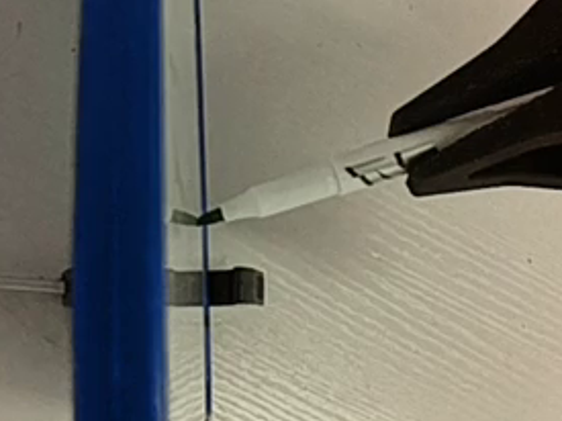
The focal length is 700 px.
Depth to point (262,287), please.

approximately 26.0 cm

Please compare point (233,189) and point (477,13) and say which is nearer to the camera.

point (233,189)

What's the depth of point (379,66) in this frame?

approximately 32.7 cm

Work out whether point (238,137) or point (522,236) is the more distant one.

point (522,236)

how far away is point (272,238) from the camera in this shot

approximately 28.3 cm

